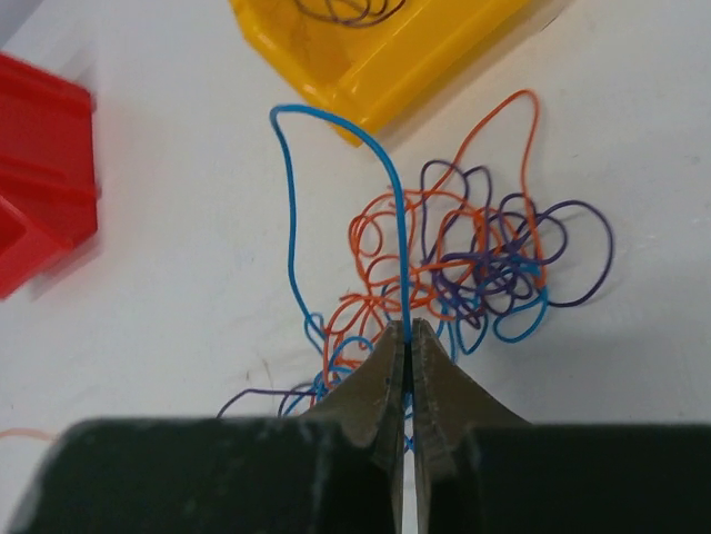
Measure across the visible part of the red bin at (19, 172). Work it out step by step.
Real span ≈ 17.9 cm
Edge pixels: (19, 61), (19, 285)
Apparent span = 285 - 61 = 224 px
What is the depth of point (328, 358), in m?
0.255
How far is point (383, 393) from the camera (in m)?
0.088
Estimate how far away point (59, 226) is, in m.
0.365
